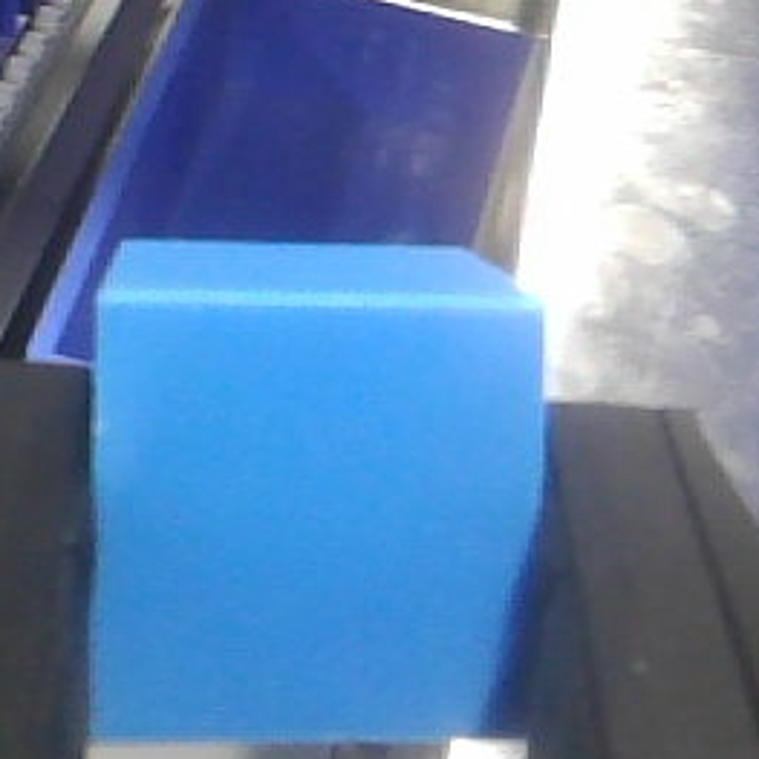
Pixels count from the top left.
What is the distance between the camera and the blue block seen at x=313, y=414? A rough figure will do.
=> About 0.10 m.
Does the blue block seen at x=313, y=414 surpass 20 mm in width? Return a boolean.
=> true
